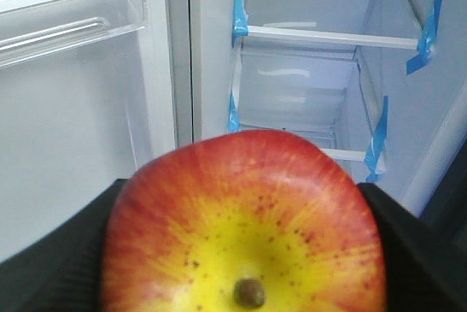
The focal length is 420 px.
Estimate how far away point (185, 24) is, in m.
0.40
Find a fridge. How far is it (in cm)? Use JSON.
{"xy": [189, 61], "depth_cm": 43.6}
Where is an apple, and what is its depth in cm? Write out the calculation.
Location: (242, 226)
Edge pixels: (107, 227), (376, 227)
Apparent size = 376 - 107 = 269 px
Actual size ≈ 5.8 cm
Distance = focal length * actual size / apparent size = 420 * 5.8 / 269 = 9.1 cm
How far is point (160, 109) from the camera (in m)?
0.41
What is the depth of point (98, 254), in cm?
8.7
